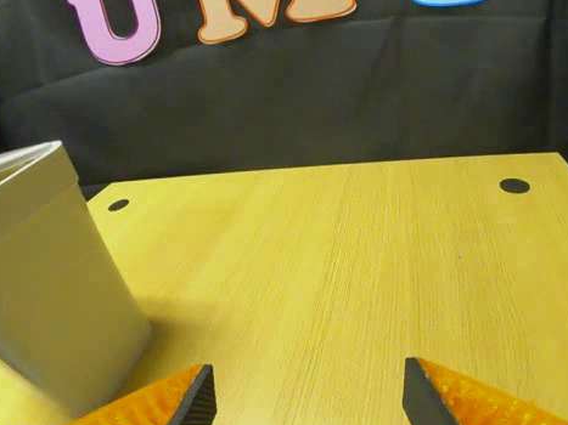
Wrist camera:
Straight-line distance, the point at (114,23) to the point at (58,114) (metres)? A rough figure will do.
0.37 metres.
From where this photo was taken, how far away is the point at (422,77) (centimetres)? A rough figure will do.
78 centimetres.
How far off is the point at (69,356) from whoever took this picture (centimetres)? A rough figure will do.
31 centimetres.
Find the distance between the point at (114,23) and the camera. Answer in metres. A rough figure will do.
0.85 metres.
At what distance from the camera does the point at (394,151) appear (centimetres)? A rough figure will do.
88 centimetres.
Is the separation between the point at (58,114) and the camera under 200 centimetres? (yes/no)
Yes.
